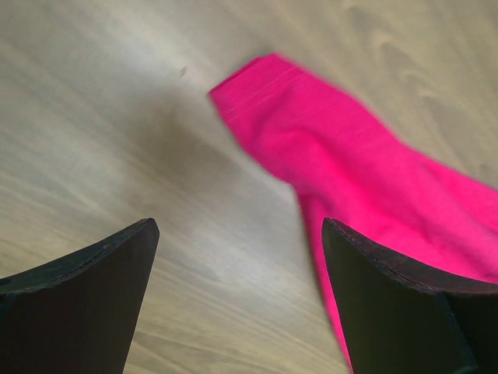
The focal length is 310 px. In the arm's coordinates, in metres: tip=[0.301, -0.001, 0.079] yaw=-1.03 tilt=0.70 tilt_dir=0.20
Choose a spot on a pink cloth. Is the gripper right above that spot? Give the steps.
Pink cloth: pixel (352, 173)
Going straight down, the gripper lands at: (215, 192)
Offset right in the image ~ 0.104 m
Offset up in the image ~ 0.009 m
Image right, in the arm's axes = (cos(yaw), sin(yaw)) = (cos(-1.03), sin(-1.03)) = (0.515, -0.857)
Image up, in the arm's axes = (-sin(yaw), cos(yaw)) = (0.857, 0.515)
Move = offset right * image right + offset up * image up = 0.104 * (0.515, -0.857) + 0.009 * (0.857, 0.515) = (0.061, -0.084) m
Target = tip + move = (0.301, -0.001) + (0.061, -0.084) = (0.362, -0.085) m
Distance to move = sqrt(0.061**2 + (-0.084)**2) = 0.104 m
Lined up (within 0.02 m)? 0.104 >= 0.02, so no
